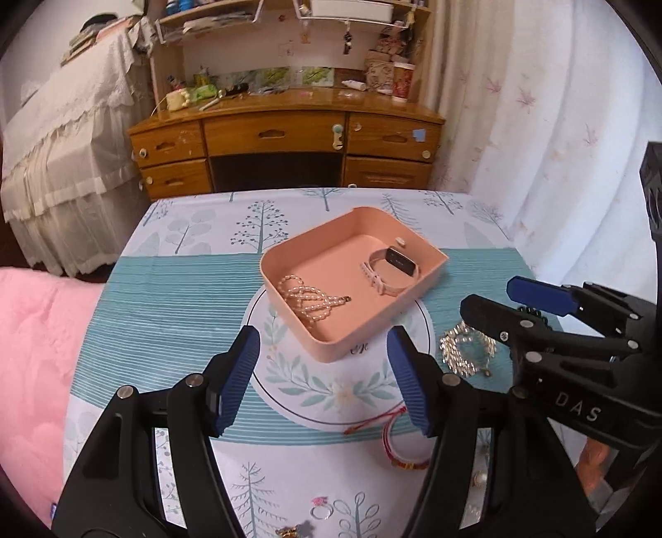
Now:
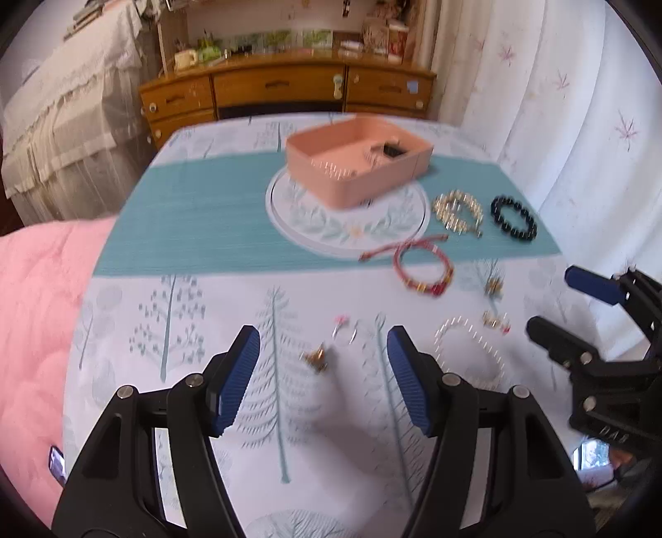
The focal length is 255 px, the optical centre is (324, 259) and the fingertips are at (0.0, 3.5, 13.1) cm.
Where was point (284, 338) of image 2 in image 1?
[261, 510]
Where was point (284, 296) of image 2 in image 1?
[260, 471]
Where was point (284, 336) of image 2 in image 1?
[262, 509]
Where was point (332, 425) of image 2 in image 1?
out of view
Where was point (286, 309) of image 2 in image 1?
[263, 484]
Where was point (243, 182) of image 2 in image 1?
[216, 304]
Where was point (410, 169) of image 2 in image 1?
[416, 293]
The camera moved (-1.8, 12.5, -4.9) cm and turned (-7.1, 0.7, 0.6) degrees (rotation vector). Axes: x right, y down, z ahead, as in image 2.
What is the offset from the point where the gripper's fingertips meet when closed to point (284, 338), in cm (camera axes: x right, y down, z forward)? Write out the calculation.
In image 1: (261, 510)
Lens distortion: too large to triangulate
Depth by eye: about 19.8 cm
Right of the camera: about -3.2 cm
Down from the camera: about 6.4 cm
Offset = (right, down, depth) - fingertips = (-3.2, 6.4, 19.8) - (0.0, 3.5, 13.1) = (-3.2, 2.9, 6.7) cm
Is that point where the fingertips would close? no
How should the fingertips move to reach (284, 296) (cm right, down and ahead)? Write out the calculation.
In image 1: (260, 471)
Lens distortion: too large to triangulate
Depth by eye: about 22.1 cm
Right of the camera = (x - centre x) * depth / focal length = (284 - 324) * 22.1 / 255 = -3.5 cm
Down from the camera = (y - centre y) * depth / focal length = (296 - 259) * 22.1 / 255 = 3.2 cm
Offset = (right, down, depth) - fingertips = (-3.5, 3.2, 22.1) - (0.0, 3.5, 13.1) = (-3.5, -0.3, 9.0) cm
Is that point where the fingertips would close? no
